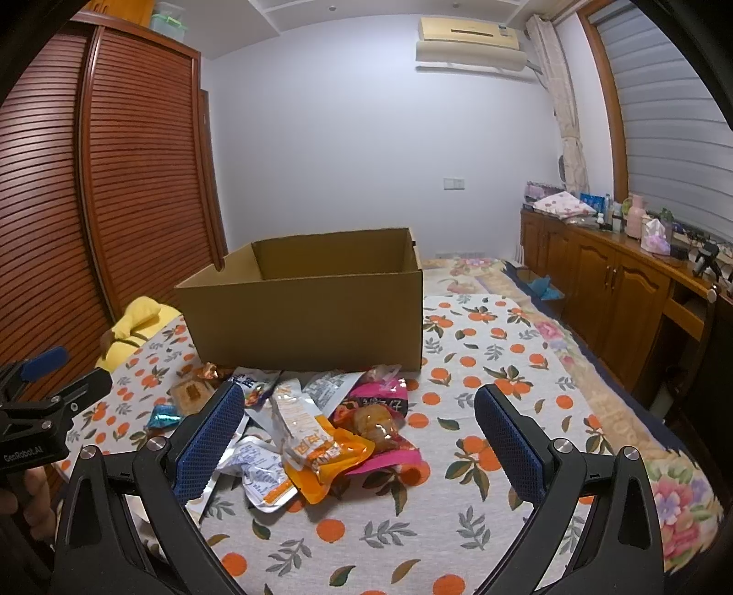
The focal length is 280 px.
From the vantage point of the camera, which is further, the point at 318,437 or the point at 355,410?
the point at 355,410

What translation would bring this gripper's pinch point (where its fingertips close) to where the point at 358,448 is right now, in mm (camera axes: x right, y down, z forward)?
(-1, 74, 67)

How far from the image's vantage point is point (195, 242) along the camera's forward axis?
45.74 inches

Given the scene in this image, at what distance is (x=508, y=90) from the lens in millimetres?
1549

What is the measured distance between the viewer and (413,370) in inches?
12.53

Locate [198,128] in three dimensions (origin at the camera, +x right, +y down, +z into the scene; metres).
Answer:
(-0.805, -0.879, 1.048)

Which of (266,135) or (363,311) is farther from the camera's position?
(266,135)

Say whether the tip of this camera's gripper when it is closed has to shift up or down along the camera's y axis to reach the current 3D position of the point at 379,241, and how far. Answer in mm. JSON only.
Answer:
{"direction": "up", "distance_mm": 146}

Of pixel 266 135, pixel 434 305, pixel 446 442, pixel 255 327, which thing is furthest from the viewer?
pixel 266 135

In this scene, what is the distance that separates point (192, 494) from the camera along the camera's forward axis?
0.058 m

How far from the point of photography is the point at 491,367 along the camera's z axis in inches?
11.91

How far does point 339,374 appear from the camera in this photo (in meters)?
0.293

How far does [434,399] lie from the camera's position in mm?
273

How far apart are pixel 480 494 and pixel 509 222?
2343mm

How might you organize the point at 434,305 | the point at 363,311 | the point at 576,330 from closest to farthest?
the point at 363,311 < the point at 434,305 < the point at 576,330

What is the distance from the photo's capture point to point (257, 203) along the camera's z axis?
2.150 m

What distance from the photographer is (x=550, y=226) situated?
5.050 feet

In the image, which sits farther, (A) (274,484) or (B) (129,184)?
(B) (129,184)

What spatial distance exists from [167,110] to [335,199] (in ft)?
4.757

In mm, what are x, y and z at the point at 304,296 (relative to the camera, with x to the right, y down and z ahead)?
(-55, -7, 287)

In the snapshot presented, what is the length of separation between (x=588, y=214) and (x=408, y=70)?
65.41 inches

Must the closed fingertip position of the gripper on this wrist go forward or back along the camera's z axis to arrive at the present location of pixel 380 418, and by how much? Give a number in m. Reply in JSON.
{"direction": "forward", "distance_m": 0.088}

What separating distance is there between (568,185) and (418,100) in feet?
4.218

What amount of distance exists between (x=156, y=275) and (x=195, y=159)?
0.629m

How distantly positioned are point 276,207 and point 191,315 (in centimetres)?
205.7

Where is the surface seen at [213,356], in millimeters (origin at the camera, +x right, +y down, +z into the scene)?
(-201, 74, 350)

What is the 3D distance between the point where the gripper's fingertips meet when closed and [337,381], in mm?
156
